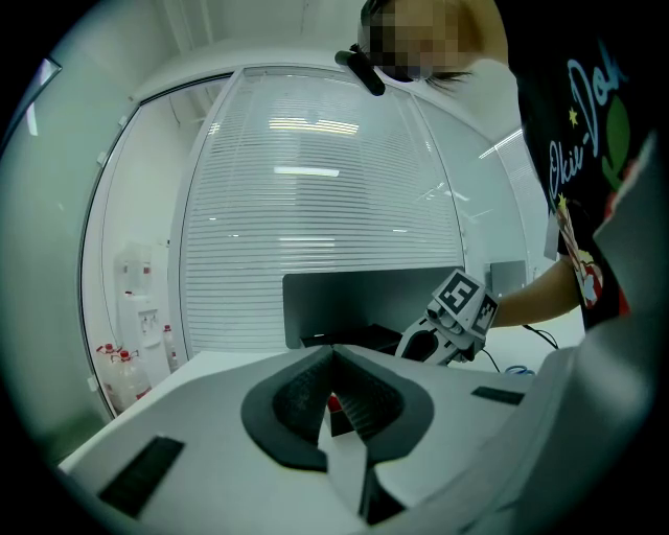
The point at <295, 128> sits 643 millimetres from the camera.
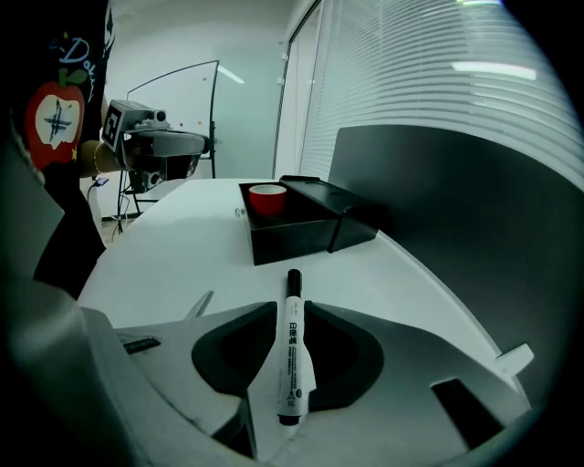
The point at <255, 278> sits 163 millimetres from the camera.
